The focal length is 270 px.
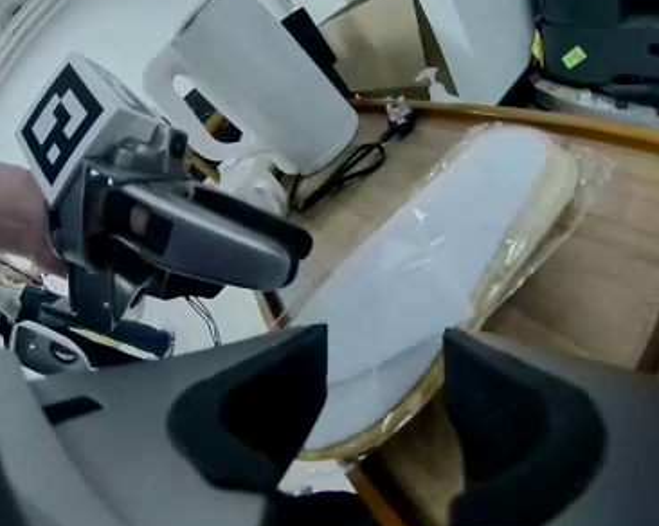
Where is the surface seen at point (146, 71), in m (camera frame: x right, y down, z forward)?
(-0.224, -0.203, 0.245)

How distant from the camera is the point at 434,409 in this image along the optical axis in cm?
14.6

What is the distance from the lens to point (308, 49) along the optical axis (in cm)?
50.1

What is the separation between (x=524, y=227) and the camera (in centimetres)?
13.5

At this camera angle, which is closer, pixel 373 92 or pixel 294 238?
pixel 294 238

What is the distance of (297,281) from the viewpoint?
0.290 metres

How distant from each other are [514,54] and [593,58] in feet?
0.876

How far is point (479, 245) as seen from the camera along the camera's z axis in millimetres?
142

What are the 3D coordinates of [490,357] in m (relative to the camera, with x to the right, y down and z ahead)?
(0.044, 0.029, 0.070)

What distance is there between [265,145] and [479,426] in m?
0.383

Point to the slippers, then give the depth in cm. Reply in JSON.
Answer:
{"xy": [456, 218], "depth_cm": 15.9}

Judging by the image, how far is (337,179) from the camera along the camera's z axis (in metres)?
0.316

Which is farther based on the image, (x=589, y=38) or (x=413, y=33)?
(x=413, y=33)

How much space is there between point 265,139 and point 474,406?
373mm

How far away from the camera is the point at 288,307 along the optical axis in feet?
0.898

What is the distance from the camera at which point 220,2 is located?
0.213 metres

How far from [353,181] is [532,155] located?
20.4 centimetres

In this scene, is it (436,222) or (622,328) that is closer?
(622,328)
